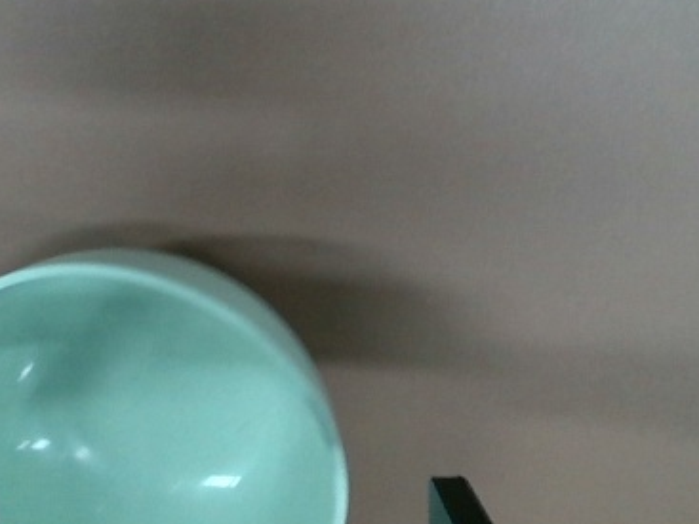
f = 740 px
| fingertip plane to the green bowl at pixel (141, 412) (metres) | 0.095 |
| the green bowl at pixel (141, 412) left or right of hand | left |
